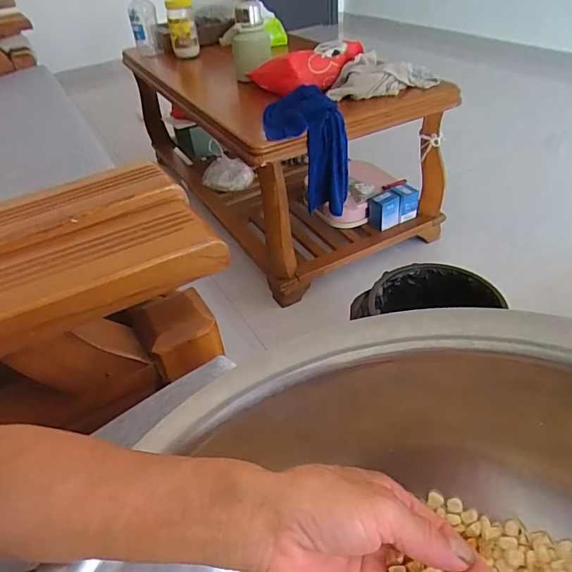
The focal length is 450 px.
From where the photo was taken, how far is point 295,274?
112.7 cm

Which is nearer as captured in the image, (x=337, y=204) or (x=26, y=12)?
(x=337, y=204)

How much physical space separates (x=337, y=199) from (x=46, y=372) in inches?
28.63

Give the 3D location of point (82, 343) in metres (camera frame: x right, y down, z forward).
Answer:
(-0.202, 0.057, 0.450)

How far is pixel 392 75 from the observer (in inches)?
38.92

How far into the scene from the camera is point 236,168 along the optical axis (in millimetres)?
1440

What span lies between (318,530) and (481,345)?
5.77 inches

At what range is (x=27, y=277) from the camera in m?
0.44

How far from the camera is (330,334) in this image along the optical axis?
0.31 m

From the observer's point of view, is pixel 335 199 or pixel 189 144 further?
pixel 189 144

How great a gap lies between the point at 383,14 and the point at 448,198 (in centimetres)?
123.4

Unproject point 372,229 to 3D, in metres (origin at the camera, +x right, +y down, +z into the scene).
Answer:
(0.238, -0.155, 1.241)

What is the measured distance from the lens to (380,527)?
216mm

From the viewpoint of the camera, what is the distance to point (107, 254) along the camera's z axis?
1.497ft

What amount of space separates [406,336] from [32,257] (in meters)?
0.38

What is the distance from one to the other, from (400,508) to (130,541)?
0.14 metres

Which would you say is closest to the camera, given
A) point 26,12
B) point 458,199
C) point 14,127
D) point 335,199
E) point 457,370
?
point 457,370

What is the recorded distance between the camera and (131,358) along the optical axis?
1.606ft

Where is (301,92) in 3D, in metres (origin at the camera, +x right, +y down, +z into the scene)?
(0.033, -0.420, 0.985)

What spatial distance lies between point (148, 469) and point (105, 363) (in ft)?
0.86

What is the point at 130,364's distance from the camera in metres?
0.49

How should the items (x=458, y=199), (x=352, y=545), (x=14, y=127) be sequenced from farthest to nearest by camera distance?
(x=458, y=199) → (x=14, y=127) → (x=352, y=545)

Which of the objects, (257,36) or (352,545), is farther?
(257,36)
